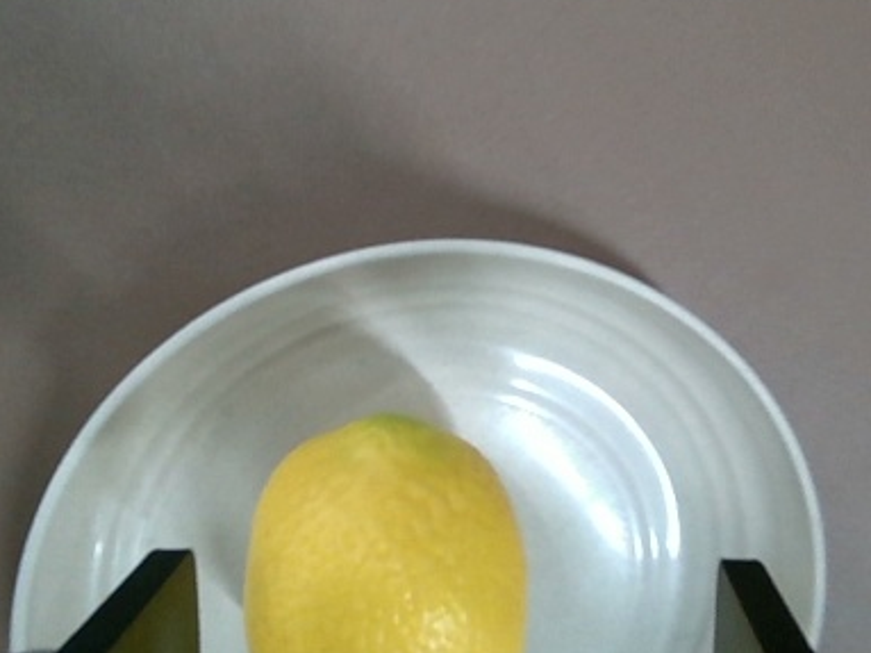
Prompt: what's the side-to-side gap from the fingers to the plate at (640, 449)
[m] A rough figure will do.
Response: 0.04 right

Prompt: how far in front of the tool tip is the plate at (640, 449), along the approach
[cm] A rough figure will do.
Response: 7

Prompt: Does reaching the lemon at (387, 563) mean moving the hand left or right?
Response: left

